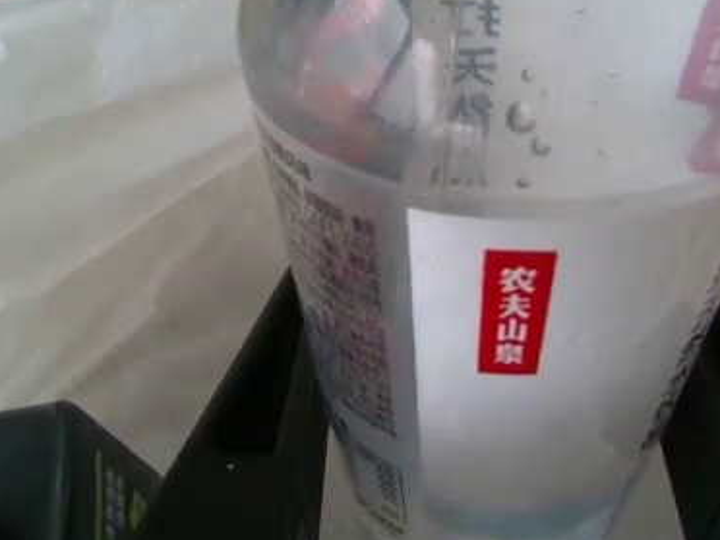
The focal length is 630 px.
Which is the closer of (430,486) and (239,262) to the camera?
(430,486)

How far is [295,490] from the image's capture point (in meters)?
0.078

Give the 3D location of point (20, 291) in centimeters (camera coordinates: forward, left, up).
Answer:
(19.5, 9.9, -0.6)

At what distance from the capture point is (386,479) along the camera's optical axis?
0.094 metres

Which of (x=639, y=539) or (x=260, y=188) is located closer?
(x=639, y=539)

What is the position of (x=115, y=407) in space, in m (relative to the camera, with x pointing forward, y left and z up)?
(0.205, 0.076, -0.043)

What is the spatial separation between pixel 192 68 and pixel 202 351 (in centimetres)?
9.3

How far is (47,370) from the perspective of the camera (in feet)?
0.678

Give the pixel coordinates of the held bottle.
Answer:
(525, 277)

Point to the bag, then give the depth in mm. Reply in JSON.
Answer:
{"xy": [62, 237], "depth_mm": 195}

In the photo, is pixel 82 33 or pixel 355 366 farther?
pixel 82 33

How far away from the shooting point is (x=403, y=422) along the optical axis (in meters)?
0.081

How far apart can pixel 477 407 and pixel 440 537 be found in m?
0.035

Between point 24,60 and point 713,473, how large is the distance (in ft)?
0.514

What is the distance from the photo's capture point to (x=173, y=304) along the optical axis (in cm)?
22.1

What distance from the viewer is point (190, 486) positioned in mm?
76

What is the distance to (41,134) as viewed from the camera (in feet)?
0.520

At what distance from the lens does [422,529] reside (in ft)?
0.320

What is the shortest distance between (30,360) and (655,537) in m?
0.193
